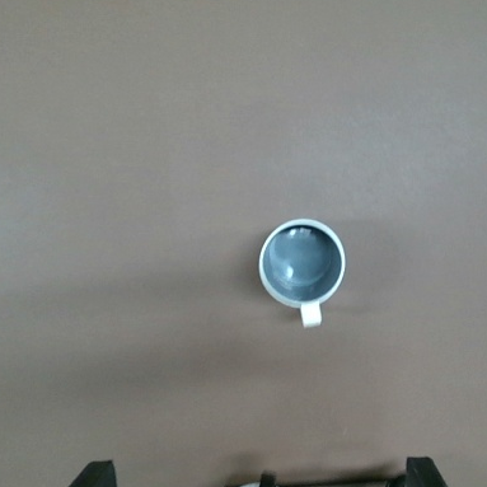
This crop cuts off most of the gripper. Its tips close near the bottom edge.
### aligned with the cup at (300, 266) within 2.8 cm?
Nope.

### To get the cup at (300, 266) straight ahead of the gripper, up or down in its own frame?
It's up.

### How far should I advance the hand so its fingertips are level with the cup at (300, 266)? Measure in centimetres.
Around 38.6 cm to go.

